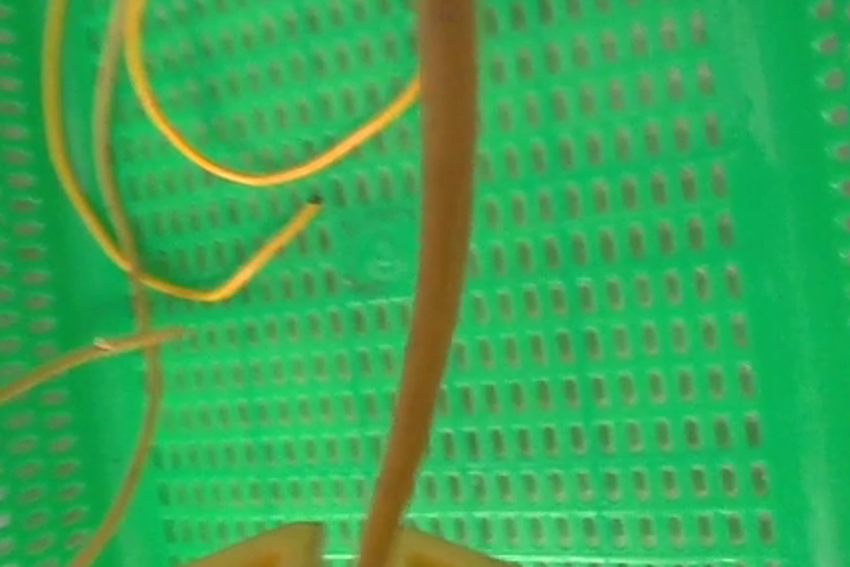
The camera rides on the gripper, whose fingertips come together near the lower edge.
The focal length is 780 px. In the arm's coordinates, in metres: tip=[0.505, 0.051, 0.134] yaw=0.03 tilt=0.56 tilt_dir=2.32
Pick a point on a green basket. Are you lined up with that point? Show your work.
Green basket: pixel (704, 415)
Spot straight below the gripper: (513, 387)
Error right in the image ≈ 0.044 m
Error up in the image ≈ -0.004 m
Image right, in the arm's axes = (cos(yaw), sin(yaw)) = (cos(0.03), sin(0.03)) = (1.000, 0.030)
Image up, in the arm's axes = (-sin(yaw), cos(yaw)) = (-0.030, 1.000)
Move = error right * image right + error up * image up = 0.044 * (1.000, 0.030) + (-0.004) * (-0.030, 1.000) = (0.044, -0.003) m
Goal = tip + move = (0.505, 0.051) + (0.044, -0.003) = (0.549, 0.048) m
Length of the move = sqrt(0.044^2 + (-0.003)^2) = 0.044 m
Lined up (within 0.02 m)? 0.044 >= 0.02, so no
